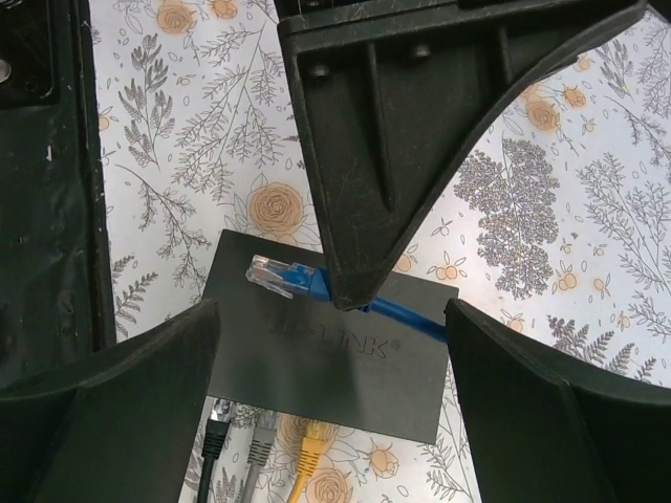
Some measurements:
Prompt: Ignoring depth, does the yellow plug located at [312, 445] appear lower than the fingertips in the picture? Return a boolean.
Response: True

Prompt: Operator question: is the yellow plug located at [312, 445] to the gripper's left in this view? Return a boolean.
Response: True

